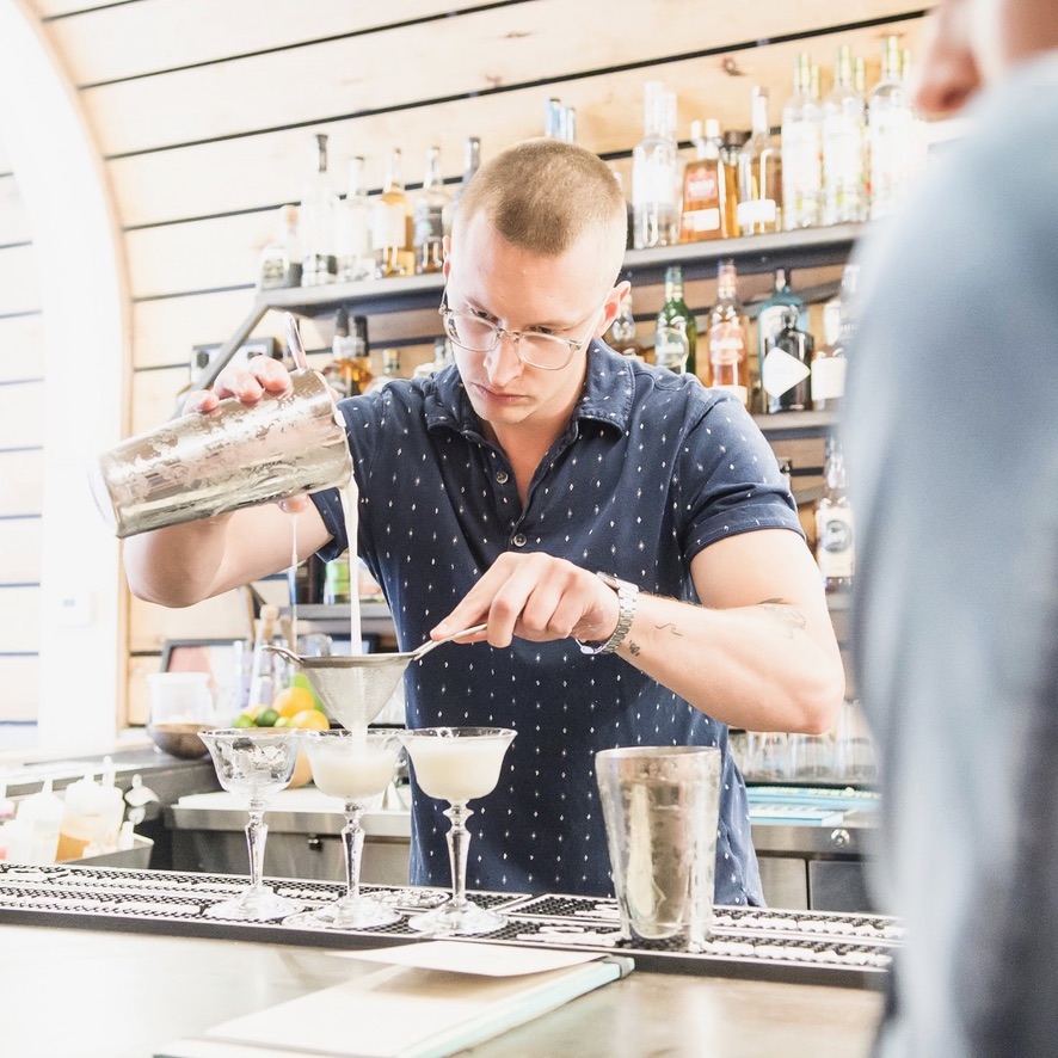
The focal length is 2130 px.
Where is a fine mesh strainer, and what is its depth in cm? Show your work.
Position in the image: (361, 677)
Edges: (313, 689), (485, 627)
Span in pixels = sqrt((485 - 313)^2 + (689 - 627)^2) = 183 px
Actual span: about 14.1 cm
Depth = focal length * actual span / span in pixels = 2130 * 14.1 / 183 = 164.1 cm
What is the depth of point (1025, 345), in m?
0.870
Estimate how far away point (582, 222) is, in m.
1.861
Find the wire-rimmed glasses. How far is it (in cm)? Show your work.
Position in the image: (523, 340)
Edges: (442, 321), (576, 352)
Span in pixels = sqrt((576 - 442)^2 + (352 - 321)^2) = 138 px
Actual span: about 12.1 cm
Depth = focal length * actual span / span in pixels = 2130 * 12.1 / 138 = 186.8 cm
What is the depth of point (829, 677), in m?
1.799
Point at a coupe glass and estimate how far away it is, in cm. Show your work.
Position in the image: (457, 785)
Edges: (457, 727), (457, 935)
Span in pixels = 935 - 727 = 208 px
Actual span: about 15.7 cm
Depth = focal length * actual span / span in pixels = 2130 * 15.7 / 208 = 160.8 cm
